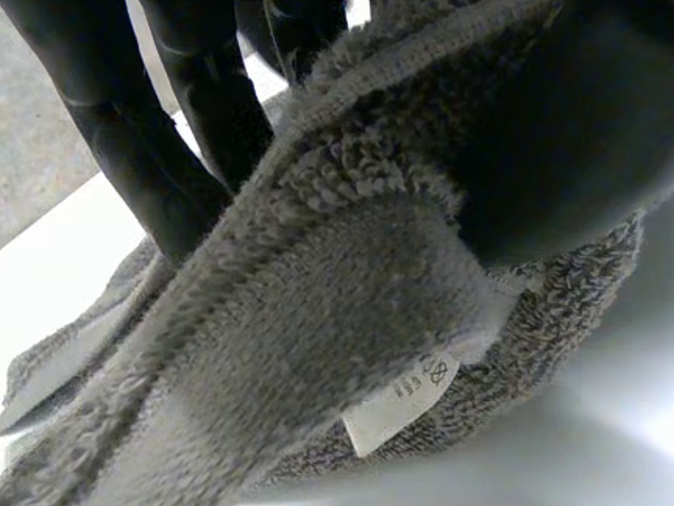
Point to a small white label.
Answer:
[398, 405]

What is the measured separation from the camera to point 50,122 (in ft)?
2.382

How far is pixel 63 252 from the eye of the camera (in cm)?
64.7

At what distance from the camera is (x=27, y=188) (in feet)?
2.379

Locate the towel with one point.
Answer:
[306, 322]

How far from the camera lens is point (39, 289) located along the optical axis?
609 mm

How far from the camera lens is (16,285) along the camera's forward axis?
0.633 m

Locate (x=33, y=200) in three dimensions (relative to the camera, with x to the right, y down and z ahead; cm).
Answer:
(-34.7, -5.9, 73.1)

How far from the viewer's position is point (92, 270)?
0.598 m

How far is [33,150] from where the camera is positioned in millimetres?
723

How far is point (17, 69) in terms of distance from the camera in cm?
70.1
